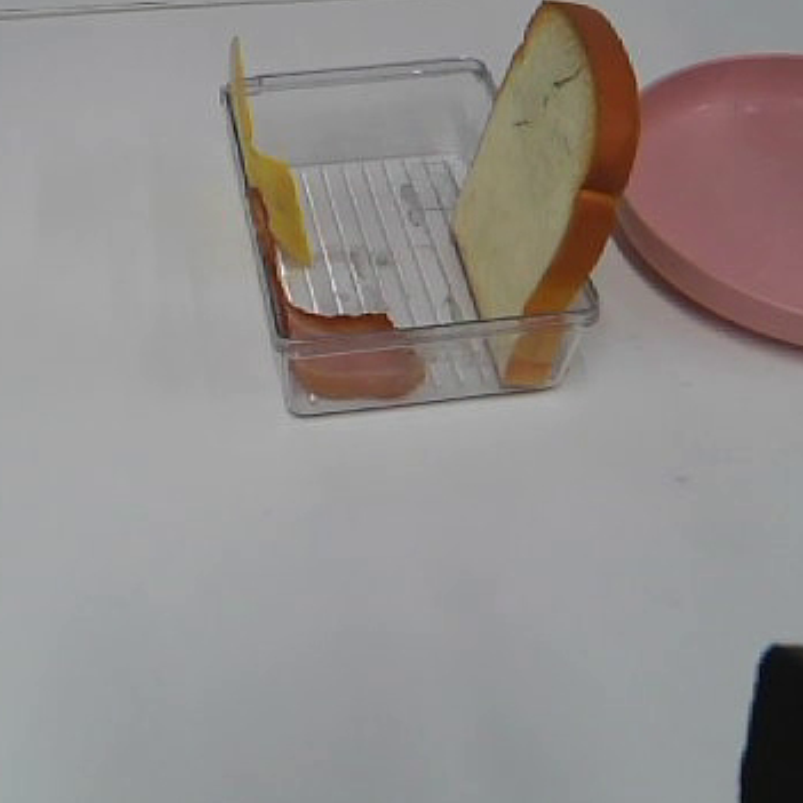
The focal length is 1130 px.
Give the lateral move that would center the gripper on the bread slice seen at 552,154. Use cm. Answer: right: 10.7 cm
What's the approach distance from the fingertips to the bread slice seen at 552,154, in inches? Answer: about 13.8 in
